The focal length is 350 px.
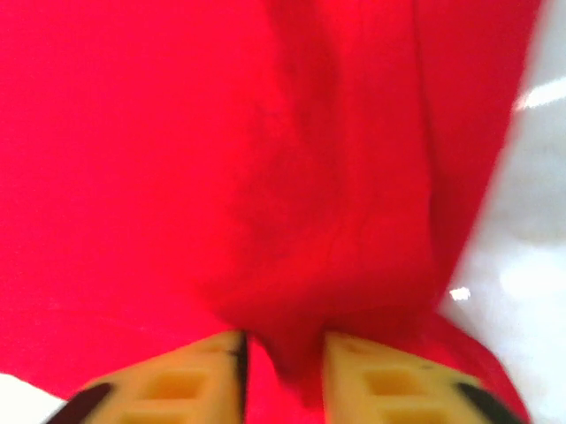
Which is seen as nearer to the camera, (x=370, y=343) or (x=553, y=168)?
(x=370, y=343)

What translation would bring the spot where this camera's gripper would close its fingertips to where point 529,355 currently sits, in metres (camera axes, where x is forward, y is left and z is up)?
(0.028, -0.086, -0.014)

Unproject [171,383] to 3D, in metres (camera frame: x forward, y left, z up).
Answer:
(0.071, 0.023, -0.035)

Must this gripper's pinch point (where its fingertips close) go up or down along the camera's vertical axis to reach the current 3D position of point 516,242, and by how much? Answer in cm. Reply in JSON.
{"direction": "up", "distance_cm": 2.7}

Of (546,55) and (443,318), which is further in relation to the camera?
(443,318)

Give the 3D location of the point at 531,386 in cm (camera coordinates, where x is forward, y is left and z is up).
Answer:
(12.3, -8.9, -6.1)

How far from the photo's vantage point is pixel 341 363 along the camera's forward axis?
0.072m

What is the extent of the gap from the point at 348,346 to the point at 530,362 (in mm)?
86

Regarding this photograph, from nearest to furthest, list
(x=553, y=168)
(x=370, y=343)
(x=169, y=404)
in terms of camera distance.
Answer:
(x=169, y=404)
(x=370, y=343)
(x=553, y=168)

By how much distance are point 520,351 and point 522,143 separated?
73 millimetres

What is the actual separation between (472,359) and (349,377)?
81 mm

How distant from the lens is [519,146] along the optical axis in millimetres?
106

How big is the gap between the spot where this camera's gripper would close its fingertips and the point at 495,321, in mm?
80

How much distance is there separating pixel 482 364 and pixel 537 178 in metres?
0.067

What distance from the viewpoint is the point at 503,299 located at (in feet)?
0.391

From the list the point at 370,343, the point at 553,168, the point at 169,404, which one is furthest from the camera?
the point at 553,168

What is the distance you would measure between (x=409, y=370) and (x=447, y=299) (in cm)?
6.3

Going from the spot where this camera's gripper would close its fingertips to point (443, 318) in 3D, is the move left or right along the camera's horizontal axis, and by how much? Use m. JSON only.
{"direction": "right", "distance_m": 0.056}

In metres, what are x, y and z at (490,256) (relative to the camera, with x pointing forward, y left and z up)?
(0.117, -0.070, -0.014)

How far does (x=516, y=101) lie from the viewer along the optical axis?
0.100m

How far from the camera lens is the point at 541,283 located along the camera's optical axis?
11.4cm

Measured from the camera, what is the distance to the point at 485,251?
0.117 m

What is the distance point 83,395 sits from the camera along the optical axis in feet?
0.199

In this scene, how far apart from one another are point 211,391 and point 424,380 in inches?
1.57

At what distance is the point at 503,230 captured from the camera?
0.114m

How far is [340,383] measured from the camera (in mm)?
70

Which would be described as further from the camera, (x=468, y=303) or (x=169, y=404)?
(x=468, y=303)
